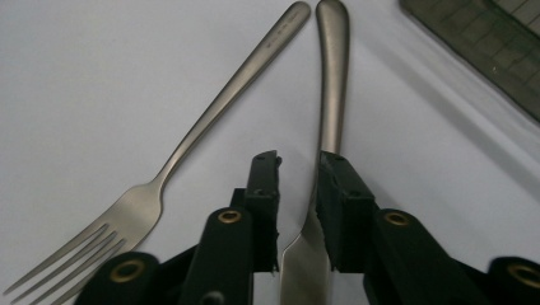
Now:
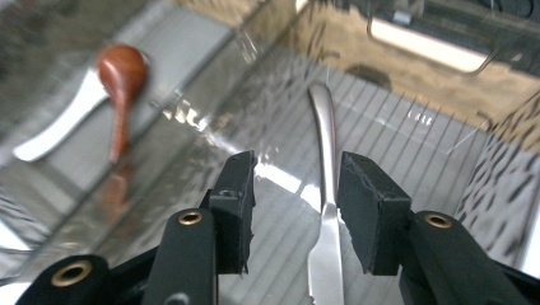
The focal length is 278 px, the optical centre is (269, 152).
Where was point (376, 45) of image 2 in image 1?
out of view
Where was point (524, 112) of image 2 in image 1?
out of view
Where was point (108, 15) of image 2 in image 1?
out of view
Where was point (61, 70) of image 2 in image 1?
out of view
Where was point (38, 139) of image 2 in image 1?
out of view
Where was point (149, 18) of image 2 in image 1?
out of view
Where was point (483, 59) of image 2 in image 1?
out of view
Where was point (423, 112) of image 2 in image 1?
out of view
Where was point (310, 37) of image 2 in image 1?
out of view
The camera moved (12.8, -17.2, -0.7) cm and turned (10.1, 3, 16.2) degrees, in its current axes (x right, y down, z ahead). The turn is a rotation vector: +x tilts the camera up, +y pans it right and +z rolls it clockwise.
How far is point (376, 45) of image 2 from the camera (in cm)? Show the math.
In image 1: out of view, so can't triangulate
Estimated depth ≈ 21.9 cm
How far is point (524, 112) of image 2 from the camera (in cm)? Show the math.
In image 1: out of view, so can't triangulate
Estimated depth ≈ 17.7 cm
